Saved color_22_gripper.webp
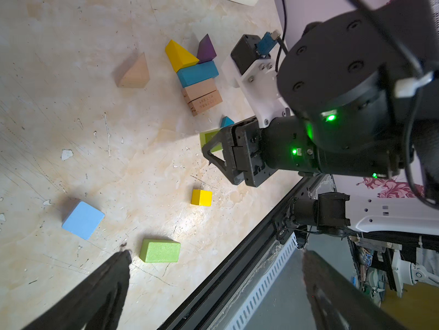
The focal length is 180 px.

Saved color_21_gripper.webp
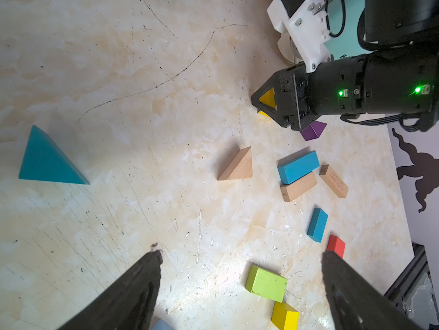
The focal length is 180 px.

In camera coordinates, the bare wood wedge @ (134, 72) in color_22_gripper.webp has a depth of 10 in.
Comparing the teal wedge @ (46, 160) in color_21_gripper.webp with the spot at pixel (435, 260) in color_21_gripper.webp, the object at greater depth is the spot at pixel (435, 260) in color_21_gripper.webp.
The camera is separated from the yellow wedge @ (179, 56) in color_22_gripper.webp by 12 in.
